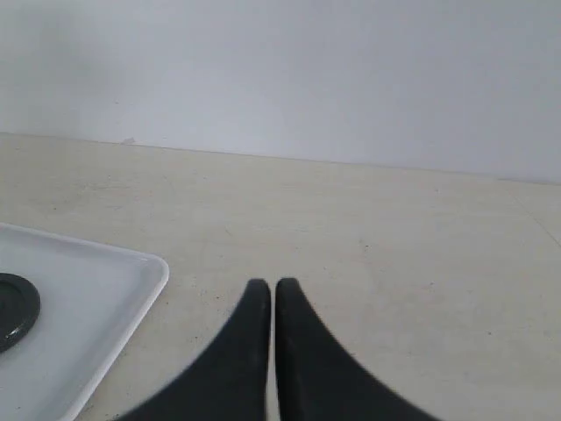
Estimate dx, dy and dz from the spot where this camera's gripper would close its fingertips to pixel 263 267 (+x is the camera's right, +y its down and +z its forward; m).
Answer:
(-0.015, 0.044, 0.316)

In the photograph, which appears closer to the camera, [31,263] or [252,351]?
[252,351]

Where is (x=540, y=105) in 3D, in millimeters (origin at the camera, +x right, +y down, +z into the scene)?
(373, -124, 623)

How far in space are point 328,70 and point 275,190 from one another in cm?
18.5

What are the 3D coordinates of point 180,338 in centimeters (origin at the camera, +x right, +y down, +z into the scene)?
(-7.9, 11.6, 34.7)

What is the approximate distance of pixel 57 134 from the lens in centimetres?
67.3

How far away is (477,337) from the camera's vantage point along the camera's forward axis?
38.0cm

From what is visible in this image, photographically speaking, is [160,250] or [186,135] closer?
[160,250]

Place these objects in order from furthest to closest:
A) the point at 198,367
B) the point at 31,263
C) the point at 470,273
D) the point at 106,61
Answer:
1. the point at 106,61
2. the point at 470,273
3. the point at 31,263
4. the point at 198,367

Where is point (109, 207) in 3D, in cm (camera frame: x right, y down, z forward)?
(-19.8, 1.7, 50.6)

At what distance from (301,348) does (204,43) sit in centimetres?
57.3

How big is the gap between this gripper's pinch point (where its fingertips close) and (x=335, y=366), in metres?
0.047

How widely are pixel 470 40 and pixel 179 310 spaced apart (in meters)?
0.498

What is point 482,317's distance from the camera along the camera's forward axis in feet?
1.323

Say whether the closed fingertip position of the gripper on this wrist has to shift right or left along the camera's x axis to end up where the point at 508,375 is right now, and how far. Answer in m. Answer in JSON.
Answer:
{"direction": "right", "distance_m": 0.183}

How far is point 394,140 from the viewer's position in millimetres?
665

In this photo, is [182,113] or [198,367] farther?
[182,113]

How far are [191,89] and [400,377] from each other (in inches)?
18.51

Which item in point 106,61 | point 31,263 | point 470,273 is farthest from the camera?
point 106,61

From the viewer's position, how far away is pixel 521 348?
0.373m

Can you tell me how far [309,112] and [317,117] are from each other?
0.046 feet

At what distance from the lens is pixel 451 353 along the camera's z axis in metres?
0.362

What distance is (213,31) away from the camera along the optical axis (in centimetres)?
58.5

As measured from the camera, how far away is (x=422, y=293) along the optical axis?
425 millimetres

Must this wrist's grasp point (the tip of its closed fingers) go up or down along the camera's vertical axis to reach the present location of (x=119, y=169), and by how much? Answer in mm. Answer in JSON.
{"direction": "up", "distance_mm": 63}

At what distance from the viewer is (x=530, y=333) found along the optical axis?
39.1 centimetres

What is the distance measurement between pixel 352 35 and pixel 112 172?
371 millimetres
